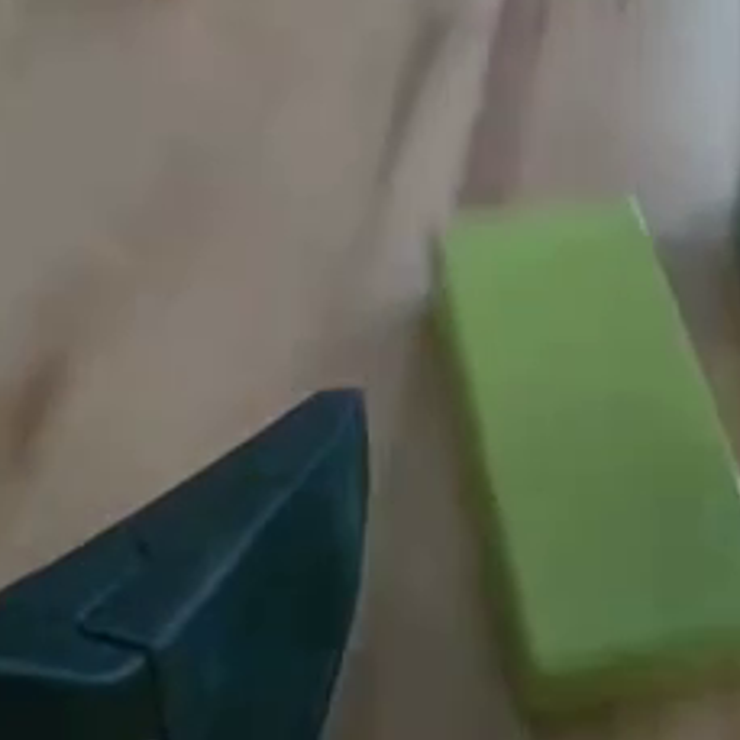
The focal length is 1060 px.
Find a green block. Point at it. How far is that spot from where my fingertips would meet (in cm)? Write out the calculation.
Where the fingertips would meet: pixel (623, 430), depth ≈ 10.9 cm
Green block: pixel (644, 602), depth ≈ 11.0 cm
Forward = object depth − fingertip depth = 11.0 − 10.9 = 0.1 cm
Right of the fingertips ≈ 0.2 cm
Down from the fingertips ≈ 1.8 cm
Total distance = √(forward² + right² + down²) = √(0.1² + 0.2² + 1.8²) = 1.8 cm
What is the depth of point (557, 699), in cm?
11.3
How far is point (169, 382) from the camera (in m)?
0.142
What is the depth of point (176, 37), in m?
0.184
